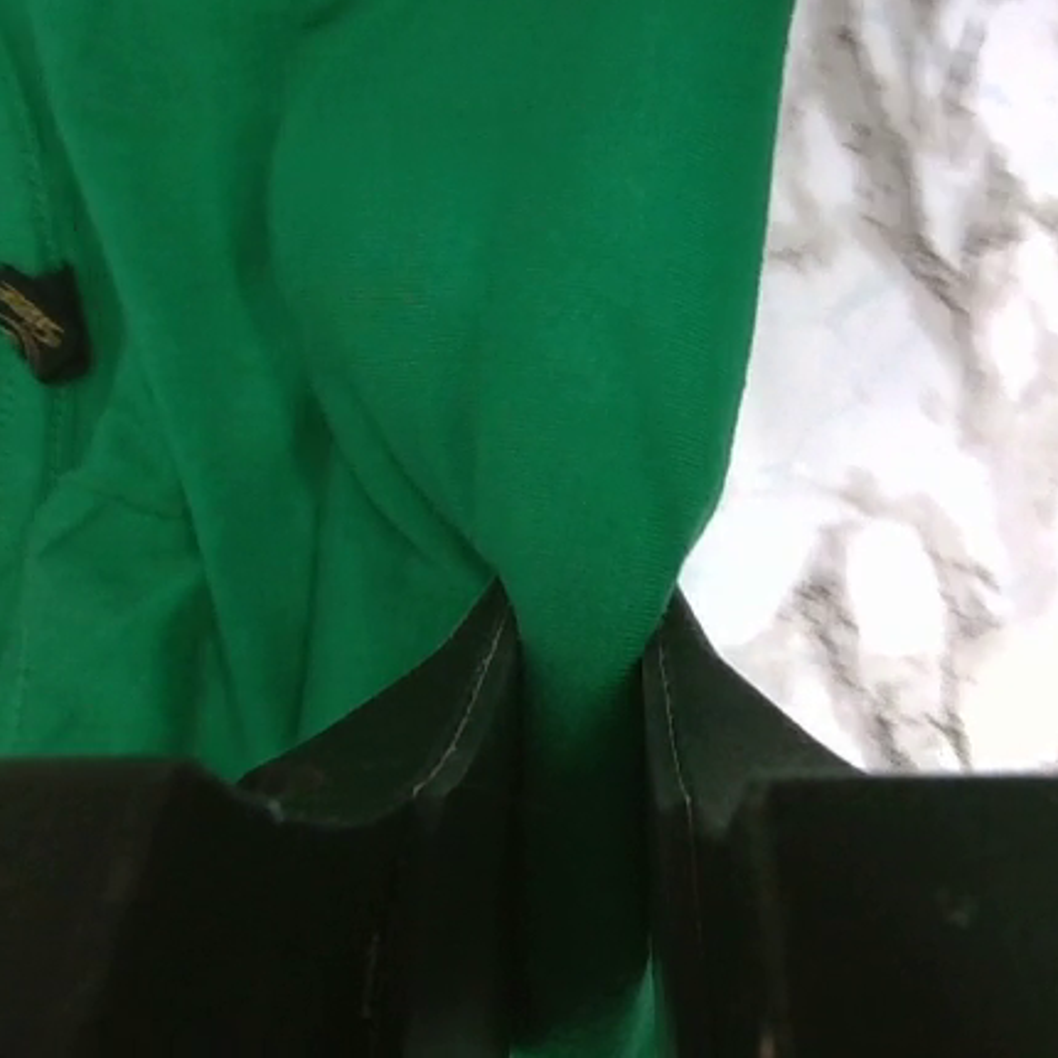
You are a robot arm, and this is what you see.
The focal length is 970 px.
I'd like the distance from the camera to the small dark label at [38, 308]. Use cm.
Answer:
14.2 cm
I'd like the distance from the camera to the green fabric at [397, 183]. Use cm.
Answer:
13.2 cm
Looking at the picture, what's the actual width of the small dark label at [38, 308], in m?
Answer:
0.012 m
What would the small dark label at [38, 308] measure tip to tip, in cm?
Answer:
1.7 cm
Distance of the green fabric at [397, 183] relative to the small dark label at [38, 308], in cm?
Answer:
5.9 cm
